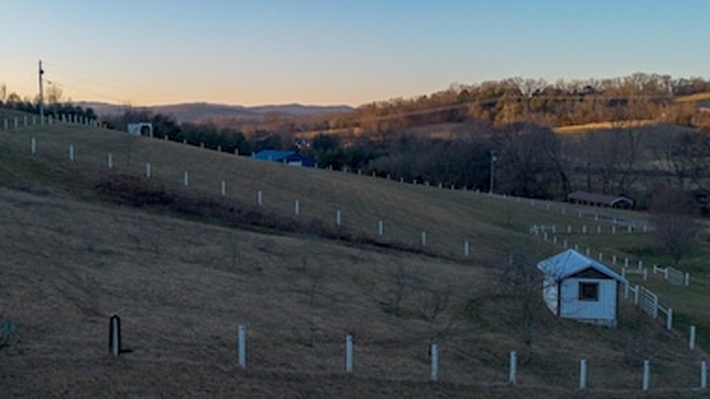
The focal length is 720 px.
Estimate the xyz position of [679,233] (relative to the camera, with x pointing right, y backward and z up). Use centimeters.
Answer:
(2069, -4986, -217)

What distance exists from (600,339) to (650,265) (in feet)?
84.8

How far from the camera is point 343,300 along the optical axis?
955 inches

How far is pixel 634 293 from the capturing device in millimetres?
33258

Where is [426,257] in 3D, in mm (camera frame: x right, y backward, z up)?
(3475, -37089, -2911)

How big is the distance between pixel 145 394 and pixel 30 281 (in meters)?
8.28

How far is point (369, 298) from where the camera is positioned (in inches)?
1002

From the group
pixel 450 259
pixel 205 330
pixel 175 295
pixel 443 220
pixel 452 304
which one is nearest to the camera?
pixel 205 330

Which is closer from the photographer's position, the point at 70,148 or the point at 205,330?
the point at 205,330

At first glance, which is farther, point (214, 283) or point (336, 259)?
point (336, 259)

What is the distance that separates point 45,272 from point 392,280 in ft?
45.2

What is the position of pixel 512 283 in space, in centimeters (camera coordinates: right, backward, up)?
(540, -2618, -294)

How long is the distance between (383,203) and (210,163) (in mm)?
12276

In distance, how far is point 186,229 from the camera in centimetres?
3097

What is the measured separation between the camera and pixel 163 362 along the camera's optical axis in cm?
1385

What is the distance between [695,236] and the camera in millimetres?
57235

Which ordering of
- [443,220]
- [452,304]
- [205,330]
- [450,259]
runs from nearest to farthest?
[205,330], [452,304], [450,259], [443,220]

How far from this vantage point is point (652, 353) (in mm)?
24258

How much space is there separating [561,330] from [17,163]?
2922 centimetres

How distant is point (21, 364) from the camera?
12270 millimetres

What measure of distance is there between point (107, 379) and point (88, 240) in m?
14.4

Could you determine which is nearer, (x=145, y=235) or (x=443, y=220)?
(x=145, y=235)

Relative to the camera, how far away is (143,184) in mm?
38413
